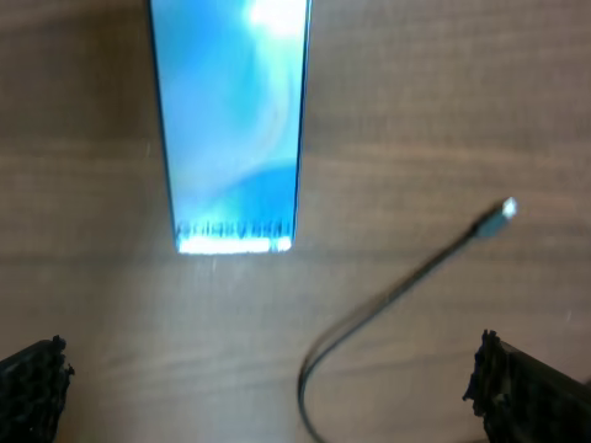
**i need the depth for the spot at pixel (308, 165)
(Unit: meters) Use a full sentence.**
The camera sees the spot at pixel (308, 165) at a depth of 0.237 m.

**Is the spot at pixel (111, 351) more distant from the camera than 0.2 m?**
Yep

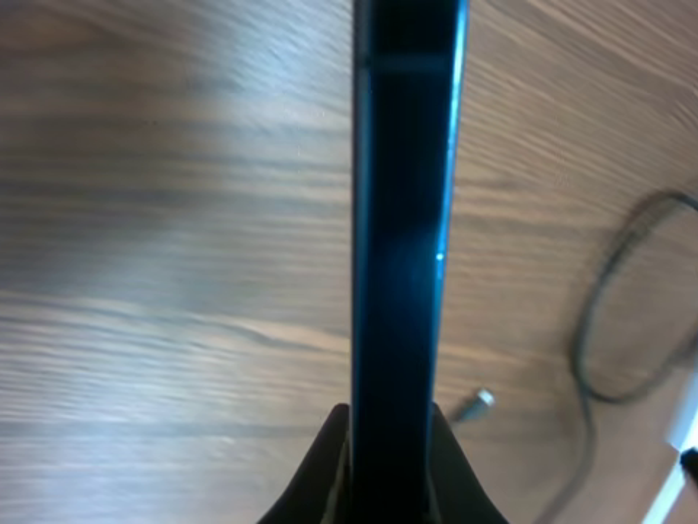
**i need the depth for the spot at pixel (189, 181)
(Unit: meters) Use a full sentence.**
The camera sees the spot at pixel (189, 181) at a depth of 0.231 m.

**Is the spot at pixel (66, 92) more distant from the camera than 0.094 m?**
Yep

